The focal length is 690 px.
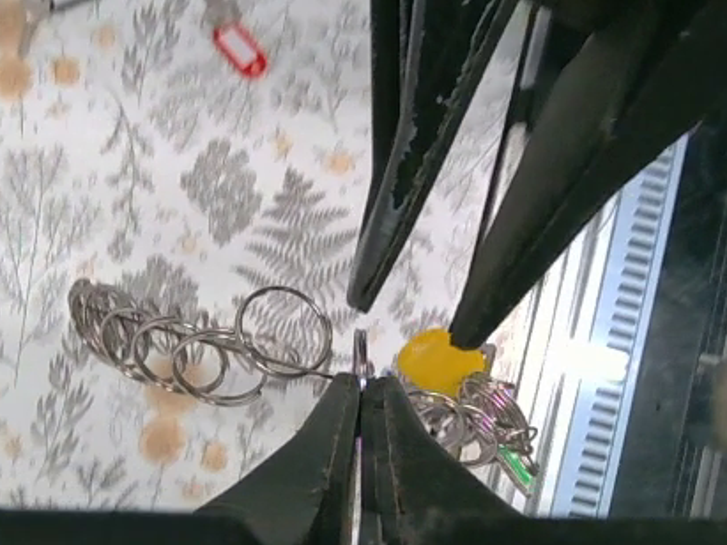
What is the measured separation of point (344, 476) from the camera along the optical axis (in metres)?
0.088

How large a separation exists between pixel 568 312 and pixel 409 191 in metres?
0.394

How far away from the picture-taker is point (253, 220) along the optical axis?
0.488m

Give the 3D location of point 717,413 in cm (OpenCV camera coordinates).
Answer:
(25.2, 10.0, 47.9)

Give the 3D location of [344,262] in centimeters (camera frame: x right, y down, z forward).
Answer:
(-1.3, -0.7, 48.6)

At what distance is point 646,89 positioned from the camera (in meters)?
0.101

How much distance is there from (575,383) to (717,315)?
0.380 ft

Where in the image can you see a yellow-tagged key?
(437, 361)

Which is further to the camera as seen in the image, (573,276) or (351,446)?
(573,276)

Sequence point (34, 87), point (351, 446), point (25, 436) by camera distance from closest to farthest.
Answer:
point (351, 446)
point (25, 436)
point (34, 87)

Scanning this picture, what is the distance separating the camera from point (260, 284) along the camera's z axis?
1.583ft

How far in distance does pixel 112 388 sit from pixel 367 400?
39.3 cm

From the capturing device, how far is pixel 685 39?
3.79 inches

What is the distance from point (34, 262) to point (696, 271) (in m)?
0.470

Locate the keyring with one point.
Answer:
[193, 347]

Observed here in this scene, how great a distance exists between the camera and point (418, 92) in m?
0.110

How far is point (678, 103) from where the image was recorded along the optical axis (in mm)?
102

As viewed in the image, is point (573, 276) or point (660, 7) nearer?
point (660, 7)

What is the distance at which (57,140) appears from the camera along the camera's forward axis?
0.492 metres
